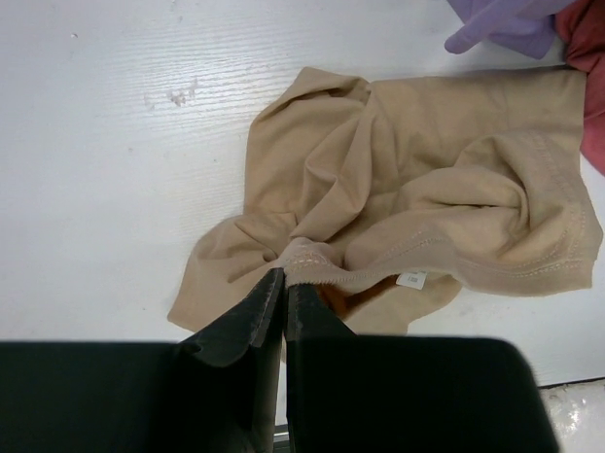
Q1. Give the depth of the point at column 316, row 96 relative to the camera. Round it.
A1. Its depth is about 0.32 meters.

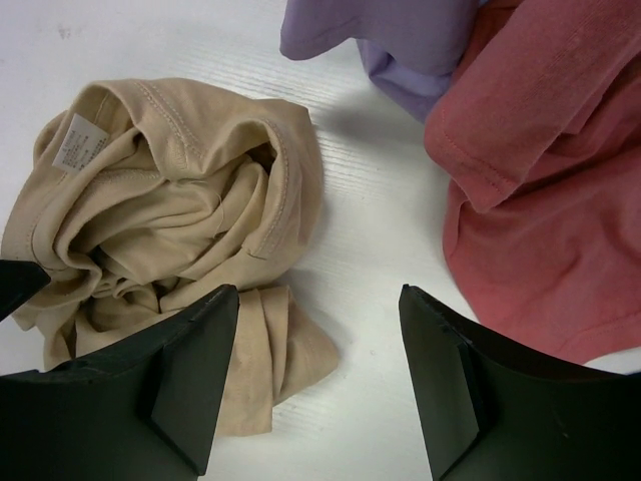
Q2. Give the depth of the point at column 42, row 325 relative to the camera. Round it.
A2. Its depth is about 0.24 meters.

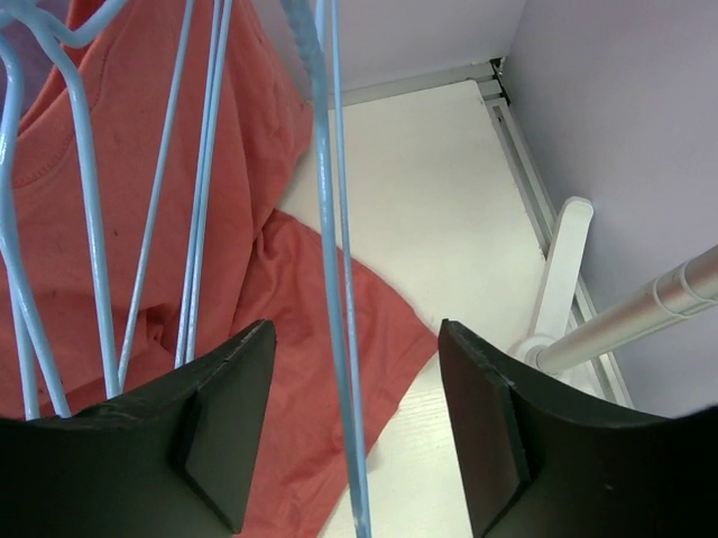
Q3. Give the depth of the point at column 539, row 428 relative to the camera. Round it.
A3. Its depth is about 0.07 meters.

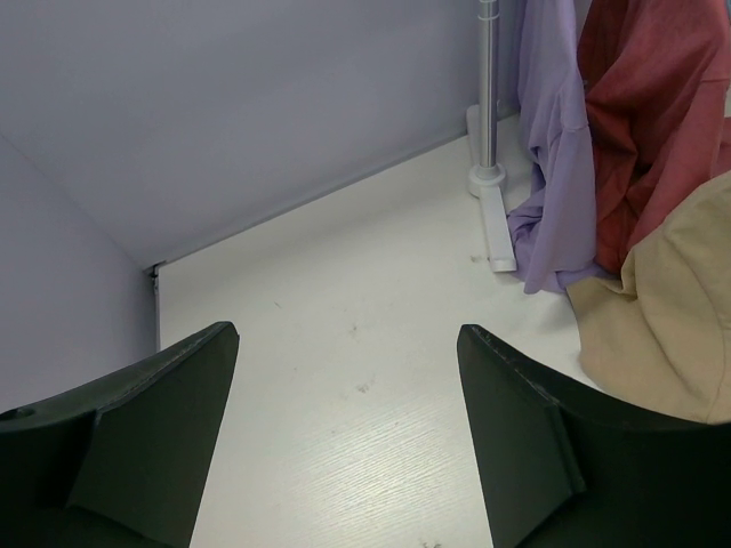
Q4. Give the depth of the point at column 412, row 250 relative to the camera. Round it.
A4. Its depth is about 0.66 meters.

